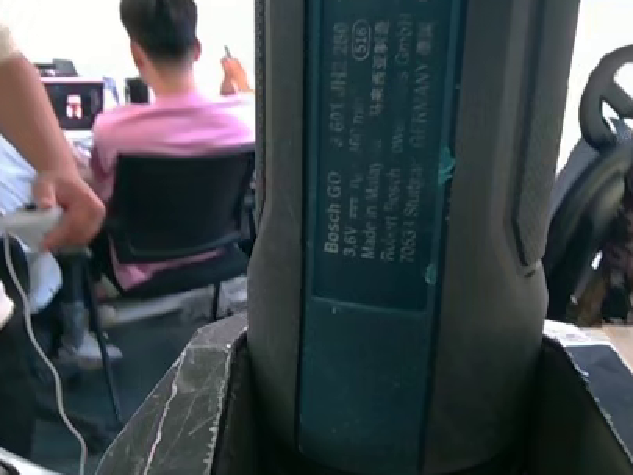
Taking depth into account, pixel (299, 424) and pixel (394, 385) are 1.4 centimeters apart.
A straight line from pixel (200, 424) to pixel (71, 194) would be 81.1 centimeters long.
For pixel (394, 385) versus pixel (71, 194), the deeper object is pixel (71, 194).
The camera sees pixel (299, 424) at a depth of 7.4 centimeters.
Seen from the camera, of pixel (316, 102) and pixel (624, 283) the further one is pixel (624, 283).
